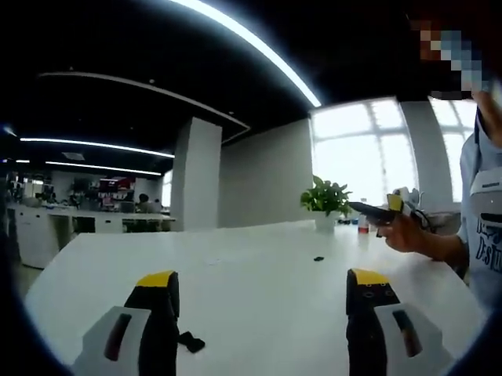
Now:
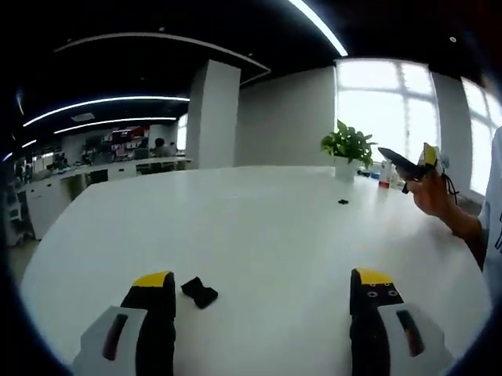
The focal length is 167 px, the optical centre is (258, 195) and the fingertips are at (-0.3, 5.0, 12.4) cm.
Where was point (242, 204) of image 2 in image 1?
[225, 268]
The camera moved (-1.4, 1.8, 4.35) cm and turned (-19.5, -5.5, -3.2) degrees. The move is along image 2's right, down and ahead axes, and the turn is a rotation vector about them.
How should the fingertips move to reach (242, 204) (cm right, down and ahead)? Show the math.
Match in image 1: (225, 268)
Lens distortion: small
Without the rotation = (225, 268) rotated by (19.5, 5.5, 3.2) degrees = (241, 205)
Parallax in x = 241 − 242 = -1 px, too small to triangulate
Depth by eye ≈ 36.0 cm
Right of the camera ≈ -3.3 cm
Down from the camera ≈ 2.0 cm
From the fingertips = (right, down, depth) − fingertips = (-3.3, 2.0, 36.0) − (-0.3, 5.0, 12.4) = (-3.0, -3.0, 23.6) cm
Would the fingertips close on that exact spot? no
